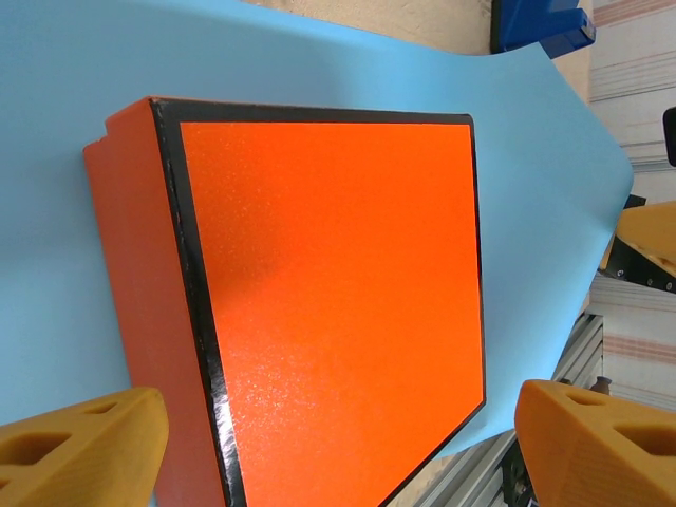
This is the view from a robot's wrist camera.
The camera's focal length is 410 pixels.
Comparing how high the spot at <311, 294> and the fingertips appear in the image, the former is higher.
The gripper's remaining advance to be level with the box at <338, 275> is 46 millimetres.
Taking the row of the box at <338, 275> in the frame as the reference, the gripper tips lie below it.
